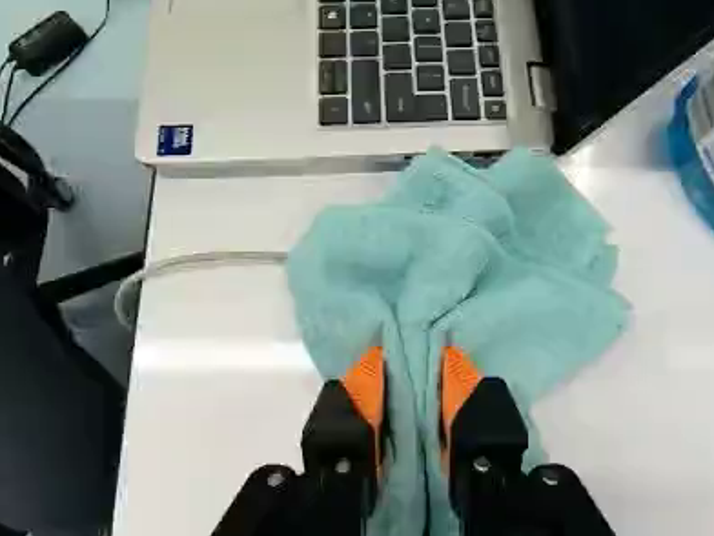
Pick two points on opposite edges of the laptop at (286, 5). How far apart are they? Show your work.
Actual size ~ 22.0 cm
Edges: (153, 5), (530, 5)
Size in the image = 530 - 153 = 377 px
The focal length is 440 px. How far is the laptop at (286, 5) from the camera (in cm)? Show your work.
Depth = focal length * actual size / size in the image = 440 * 22.0 / 377 = 25.7 cm
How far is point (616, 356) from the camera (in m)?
0.22
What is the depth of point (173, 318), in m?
0.22
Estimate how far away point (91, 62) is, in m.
1.15
